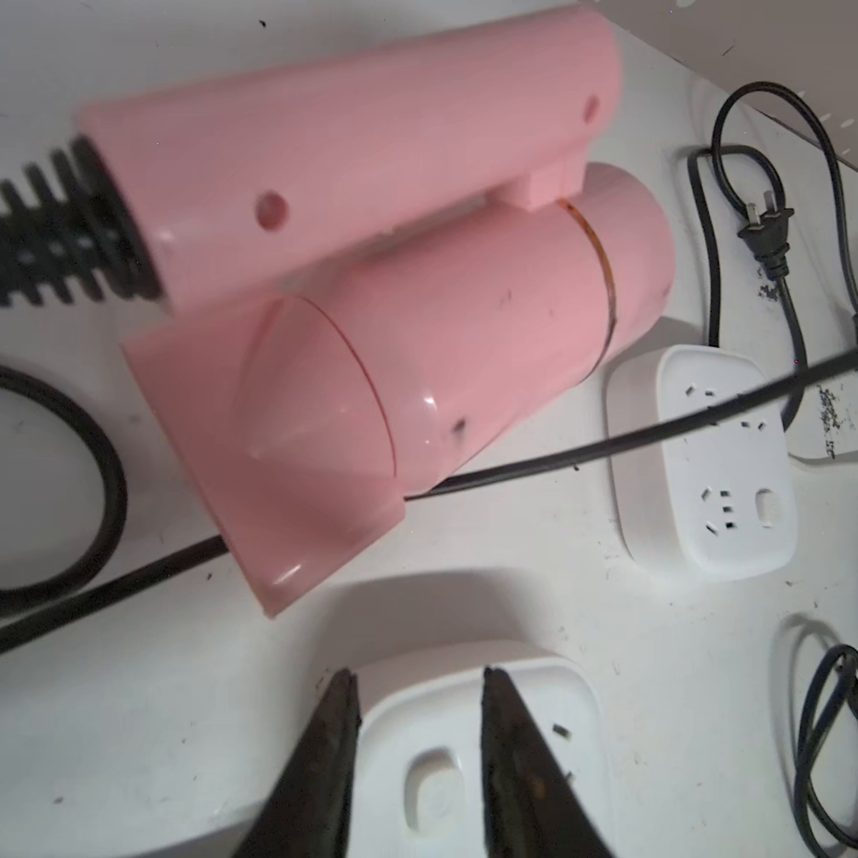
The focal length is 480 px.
<question>Would a rightward sideways sweep of the gripper, in the camera's view, be the direction that could clip the white power strip?</question>
<answer>Yes.</answer>
<question>Slicing the image top to bottom at a point between the white power strip and the back pink blow dryer, would the white power strip be in the right or left half?</question>
<answer>Right.</answer>
<question>In a horizontally flipped copy of this photo, which side would the back pink blow dryer be on compared with the black plug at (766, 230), left or right?</question>
<answer>Right.</answer>
<question>In the OpenGL convention, where the camera looks down the negative z axis, which object has the more negative z value, the white power strip or the back pink blow dryer?</question>
<answer>The white power strip.</answer>
